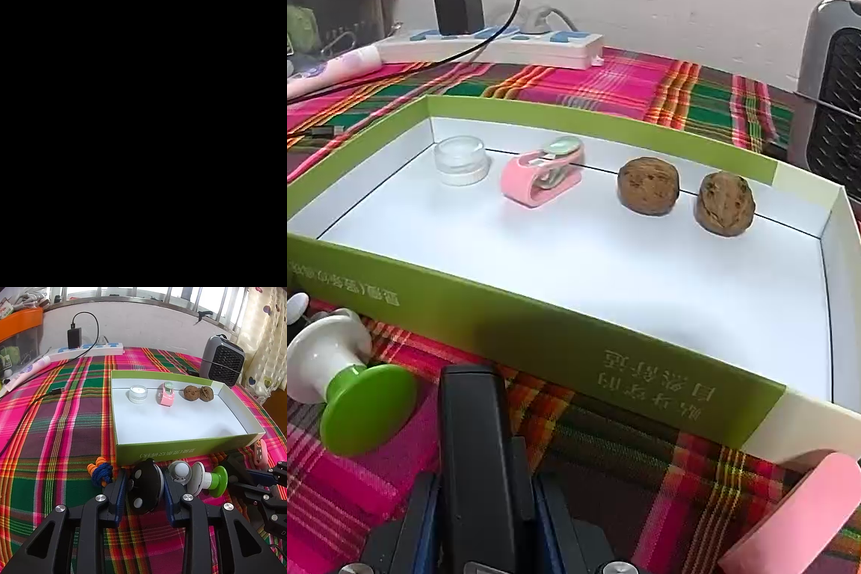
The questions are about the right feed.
distance from camera to point (521, 417): 137 mm.
depth of the green box at (484, 310): 134 mm.
estimated depth of the pink case at (794, 516): 98 mm.
viewer distance to point (808, 200): 215 mm.
point (515, 347) depth from viewpoint: 141 mm.
point (851, 477) depth value: 103 mm.
point (492, 41) distance to camera: 421 mm.
point (620, 317) depth value: 172 mm.
